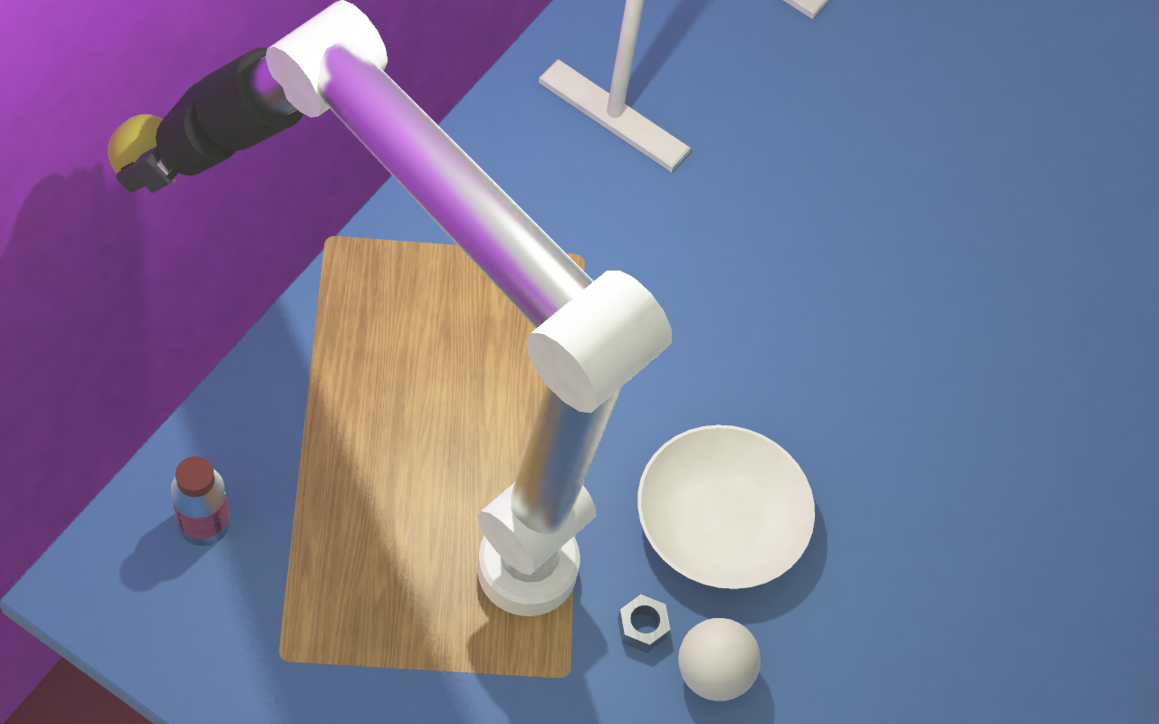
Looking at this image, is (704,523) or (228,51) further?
(228,51)

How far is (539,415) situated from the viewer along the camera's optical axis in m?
1.327

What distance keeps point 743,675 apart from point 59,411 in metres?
0.920

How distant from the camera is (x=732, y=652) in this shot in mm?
1525

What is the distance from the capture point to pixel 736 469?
1.668 meters

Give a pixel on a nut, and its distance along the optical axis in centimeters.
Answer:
[649,610], 159.4 centimeters

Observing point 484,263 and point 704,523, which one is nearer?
point 484,263

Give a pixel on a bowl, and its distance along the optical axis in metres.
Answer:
(726,507), 1.655 metres

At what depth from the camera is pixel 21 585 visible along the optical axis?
156.6 cm

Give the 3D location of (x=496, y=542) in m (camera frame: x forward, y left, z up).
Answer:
(1.514, 0.065, -0.143)

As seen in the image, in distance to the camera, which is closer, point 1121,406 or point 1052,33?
point 1121,406

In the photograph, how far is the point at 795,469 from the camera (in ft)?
5.401

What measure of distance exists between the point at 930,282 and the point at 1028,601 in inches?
12.62

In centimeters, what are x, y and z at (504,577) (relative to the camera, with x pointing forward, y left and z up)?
(157.1, 6.1, -17.7)

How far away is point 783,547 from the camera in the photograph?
64.08 inches

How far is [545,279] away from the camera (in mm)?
1244

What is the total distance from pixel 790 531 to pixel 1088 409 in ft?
1.042

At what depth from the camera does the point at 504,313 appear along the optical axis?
5.678ft

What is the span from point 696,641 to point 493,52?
130.8 cm
